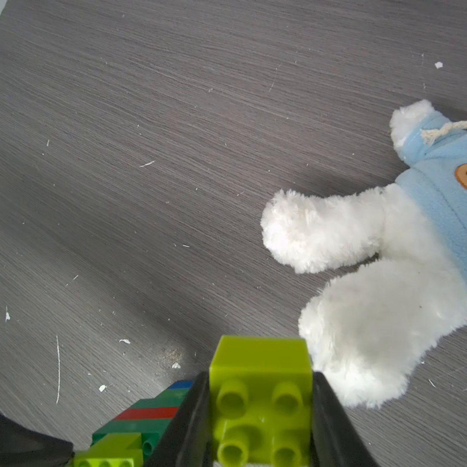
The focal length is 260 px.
Are your fingers closer to the lime-green brick near (116, 451) or the clamped lime brick near (259, 370)? Answer: the clamped lime brick
